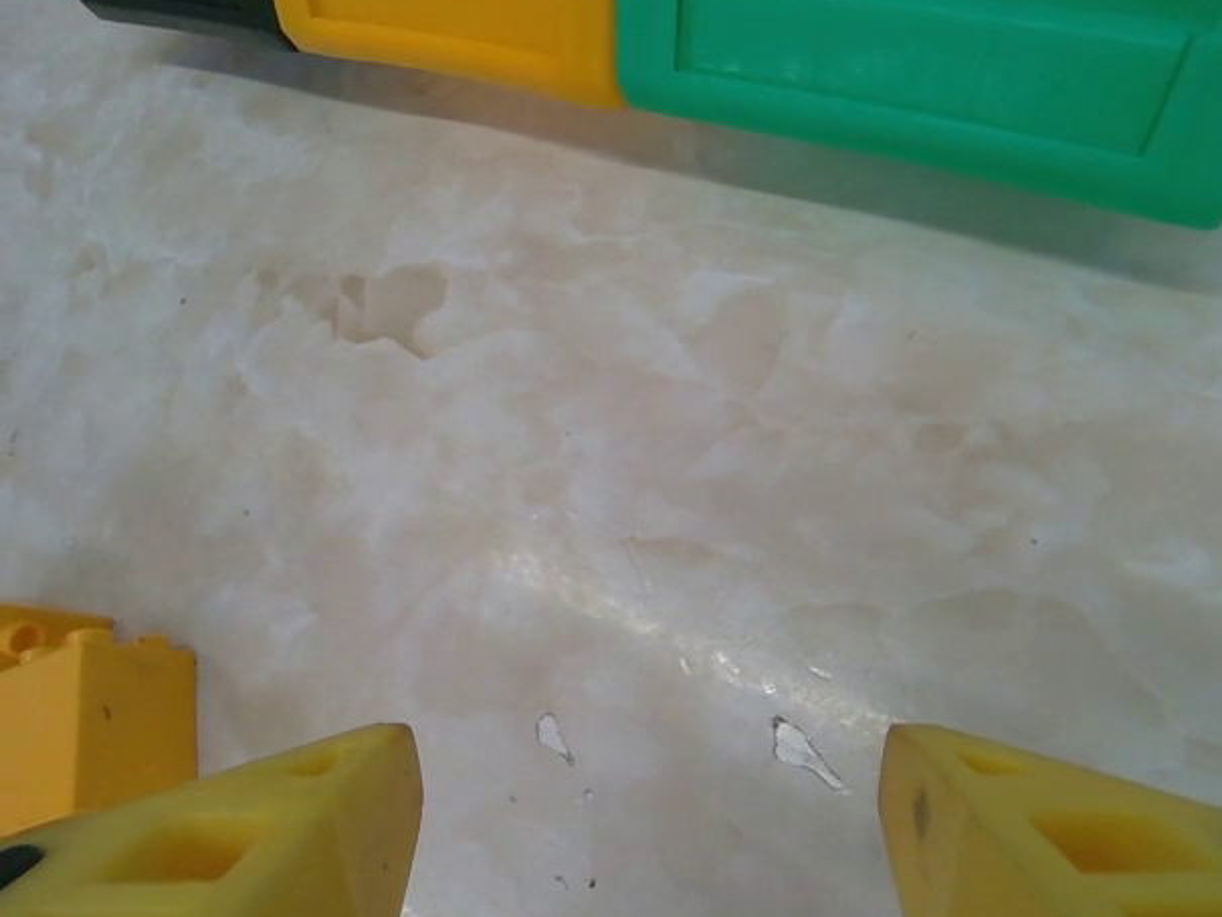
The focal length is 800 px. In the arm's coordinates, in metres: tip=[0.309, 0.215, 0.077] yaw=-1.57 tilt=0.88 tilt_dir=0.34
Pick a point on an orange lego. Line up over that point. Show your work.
Orange lego: pixel (81, 707)
Where the gripper would land: (780, 765)
Offset right in the image ~ -0.154 m
Offset up in the image ~ 0.012 m
Image right, in the arm's axes = (cos(yaw), sin(yaw)) = (cos(-1.57), sin(-1.57)) = (0.001, -1.000)
Image up, in the arm's axes = (-sin(yaw), cos(yaw)) = (1.000, 0.001)
Move = offset right * image right + offset up * image up = -0.154 * (0.001, -1.000) + 0.012 * (1.000, 0.001) = (0.012, 0.154) m
Goal = tip + move = (0.309, 0.215) + (0.012, 0.154) = (0.321, 0.369) m
Length of the move = sqrt(0.012**2 + 0.154**2) = 0.154 m
Lined up before the move (within 0.02 m)? 0.154 >= 0.02, so no
